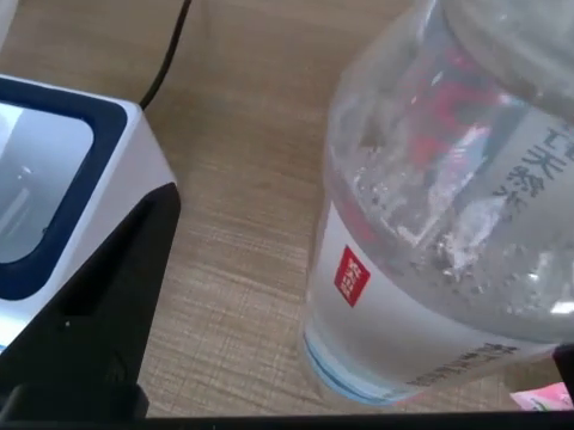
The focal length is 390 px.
The spot at pixel (16, 192) appears at a camera distance of 15 cm.
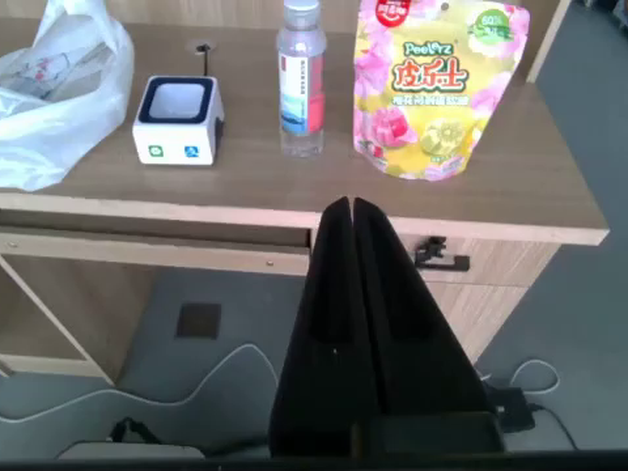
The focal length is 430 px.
The spot at pixel (262, 398) appears at a camera distance of 103 cm.
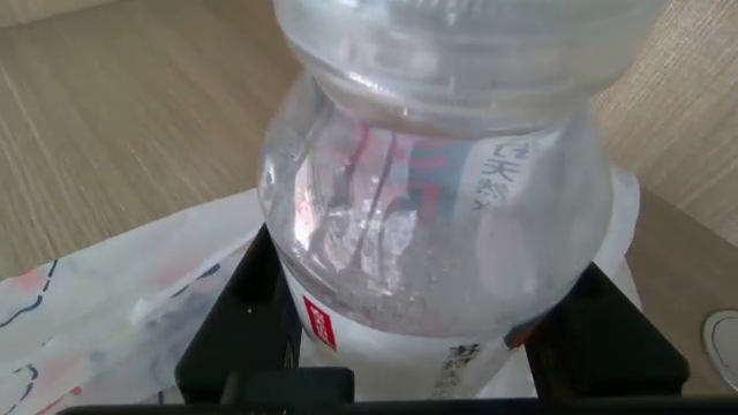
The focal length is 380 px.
The spot at pixel (52, 212) appears at a camera distance of 23 cm.
